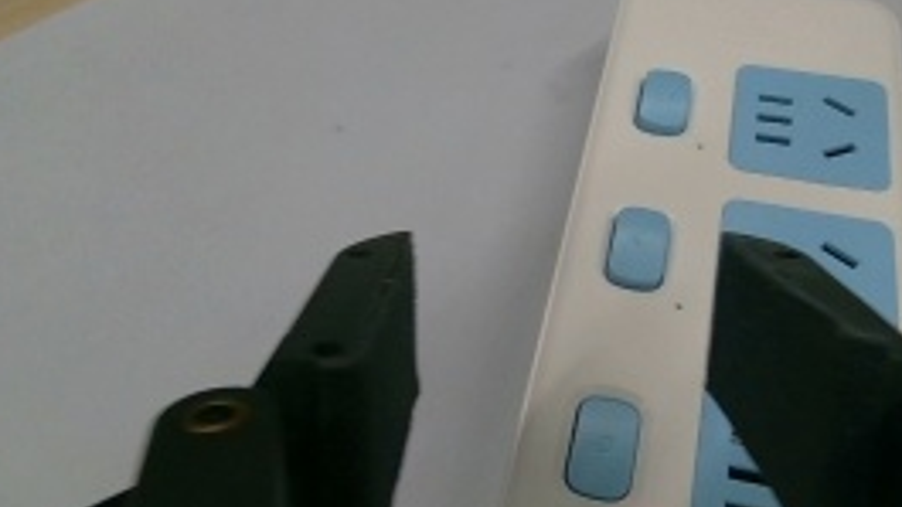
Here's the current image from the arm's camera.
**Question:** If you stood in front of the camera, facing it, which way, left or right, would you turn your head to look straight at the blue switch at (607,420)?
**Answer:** left

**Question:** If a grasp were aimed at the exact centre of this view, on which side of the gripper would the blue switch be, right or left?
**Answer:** right

